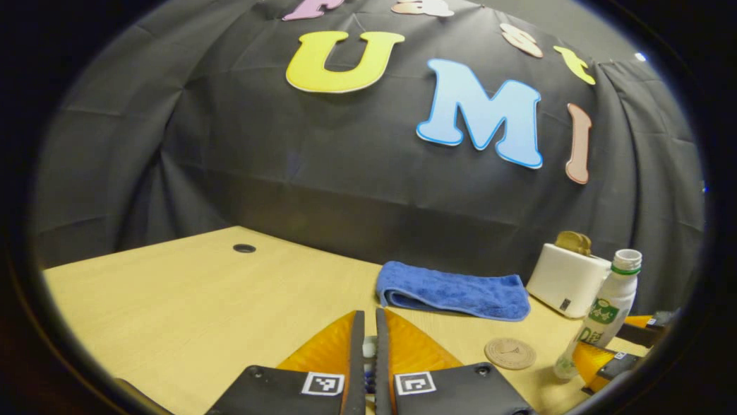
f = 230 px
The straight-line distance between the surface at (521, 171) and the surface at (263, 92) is 89cm.
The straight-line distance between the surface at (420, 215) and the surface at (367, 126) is 33cm.
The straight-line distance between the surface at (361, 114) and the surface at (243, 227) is 59cm.
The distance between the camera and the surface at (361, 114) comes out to 63cm.
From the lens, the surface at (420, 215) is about 62cm away.
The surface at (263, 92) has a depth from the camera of 63cm.
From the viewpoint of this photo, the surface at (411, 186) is 62cm away.
